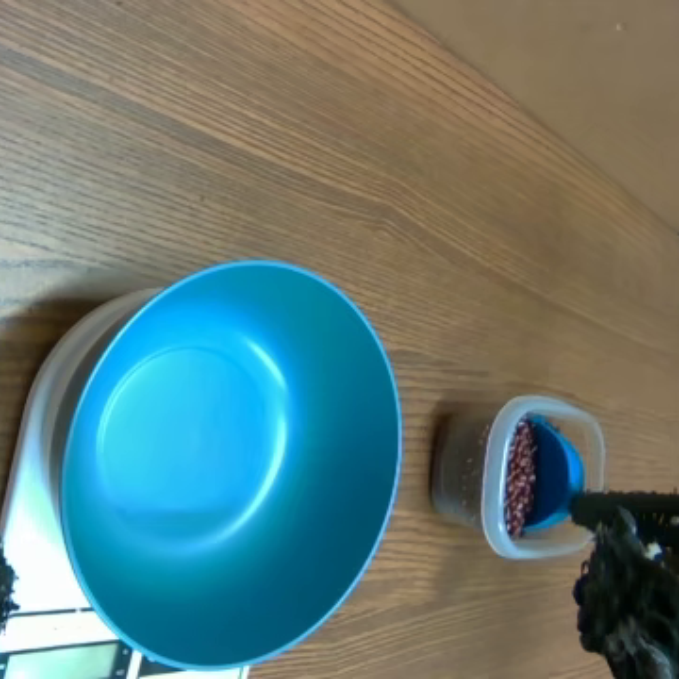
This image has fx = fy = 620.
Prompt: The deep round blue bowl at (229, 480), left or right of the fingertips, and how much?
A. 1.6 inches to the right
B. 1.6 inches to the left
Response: B

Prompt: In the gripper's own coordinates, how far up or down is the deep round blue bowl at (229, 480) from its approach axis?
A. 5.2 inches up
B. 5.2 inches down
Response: B

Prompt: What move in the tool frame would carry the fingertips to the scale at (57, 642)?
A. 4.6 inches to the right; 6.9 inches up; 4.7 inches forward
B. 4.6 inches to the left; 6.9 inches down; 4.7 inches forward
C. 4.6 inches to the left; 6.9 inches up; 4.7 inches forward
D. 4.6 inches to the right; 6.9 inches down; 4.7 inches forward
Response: B

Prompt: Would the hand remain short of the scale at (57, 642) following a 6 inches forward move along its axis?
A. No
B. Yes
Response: A

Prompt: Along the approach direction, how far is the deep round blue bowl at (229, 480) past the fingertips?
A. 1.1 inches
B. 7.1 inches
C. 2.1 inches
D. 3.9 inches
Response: B

